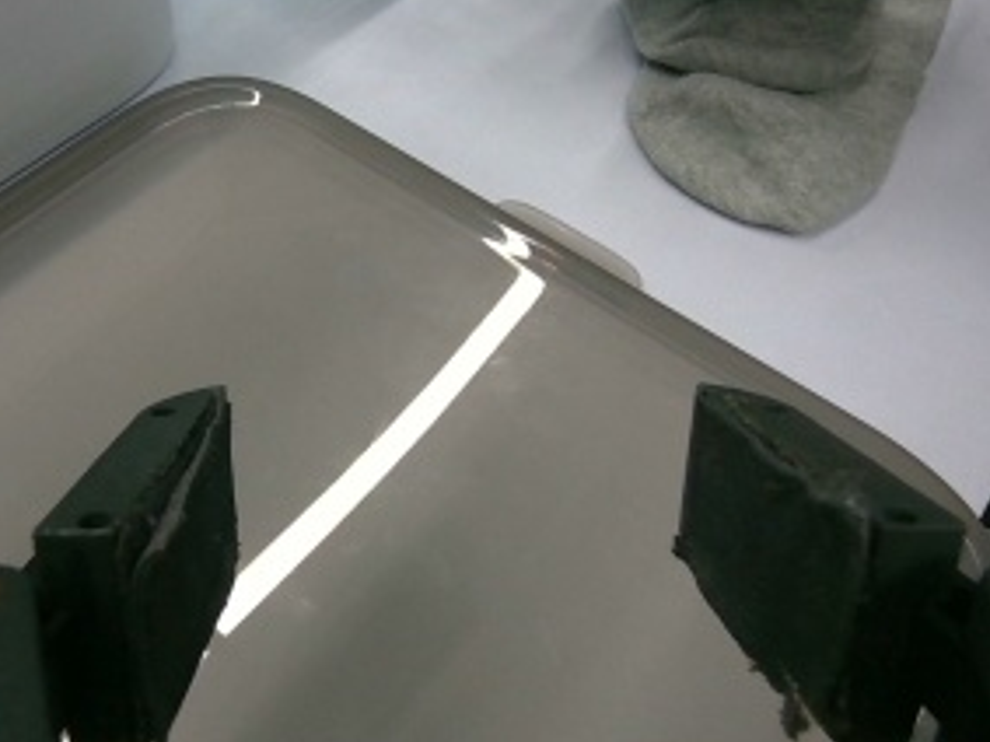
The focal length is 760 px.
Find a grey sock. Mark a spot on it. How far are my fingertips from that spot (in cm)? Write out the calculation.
Where the fingertips would meet: pixel (467, 432), depth ≈ 11.4 cm
Grey sock: pixel (781, 103), depth ≈ 21.9 cm
Forward = object depth − fingertip depth = 21.9 − 11.4 = 10.5 cm
Right of the fingertips ≈ 10.1 cm
Down from the fingertips ≈ -8.8 cm
Distance = √(forward² + right² + down²) = √(10.5² + 10.1² + (-8.8)²) = 17.0 cm
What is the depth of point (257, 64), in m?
0.231
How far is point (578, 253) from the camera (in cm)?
19.6
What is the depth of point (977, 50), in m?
0.249
